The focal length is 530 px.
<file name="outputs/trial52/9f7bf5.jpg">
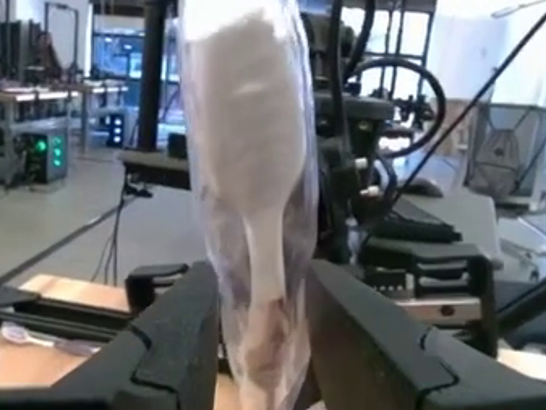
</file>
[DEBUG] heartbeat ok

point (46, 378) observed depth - 54 cm
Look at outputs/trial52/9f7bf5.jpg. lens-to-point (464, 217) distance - 116 cm
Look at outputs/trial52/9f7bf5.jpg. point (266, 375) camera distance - 11 cm
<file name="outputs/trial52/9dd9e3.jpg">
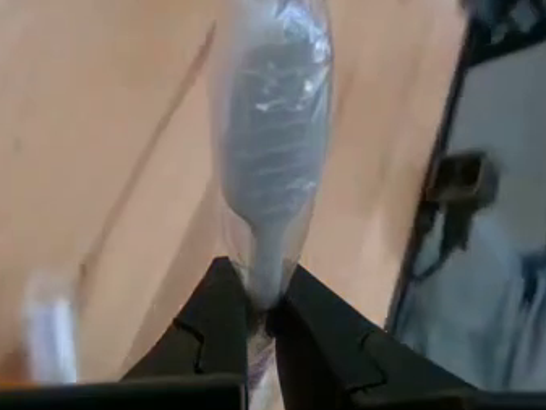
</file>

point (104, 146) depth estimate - 29 cm
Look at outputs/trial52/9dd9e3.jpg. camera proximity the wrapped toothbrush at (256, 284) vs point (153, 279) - the wrapped toothbrush at (256, 284)
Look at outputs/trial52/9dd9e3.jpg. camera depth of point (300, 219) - 9 cm
